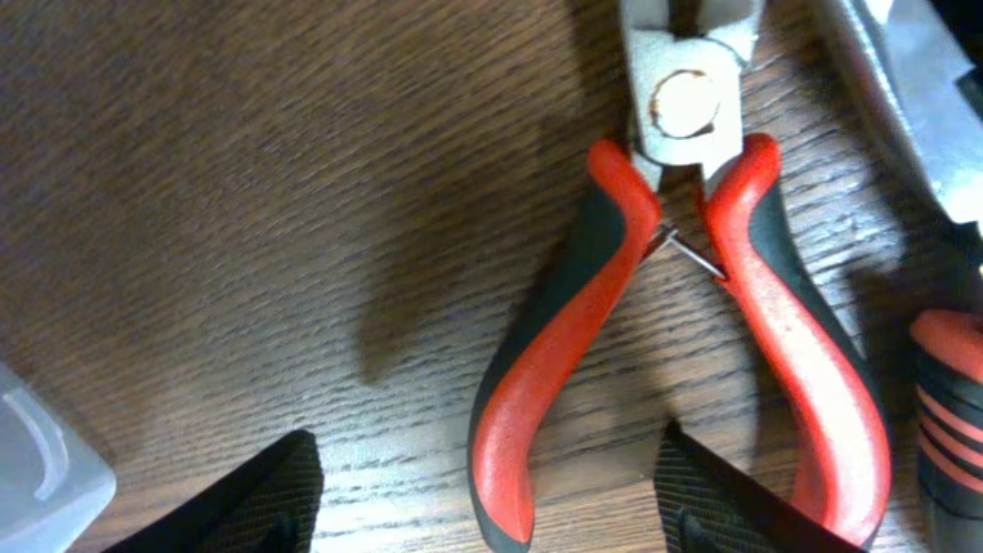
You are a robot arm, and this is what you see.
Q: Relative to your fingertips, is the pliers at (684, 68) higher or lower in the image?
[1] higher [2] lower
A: 1
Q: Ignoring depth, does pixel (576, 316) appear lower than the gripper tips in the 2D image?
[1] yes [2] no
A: 2
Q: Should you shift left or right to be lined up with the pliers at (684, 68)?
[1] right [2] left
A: 1
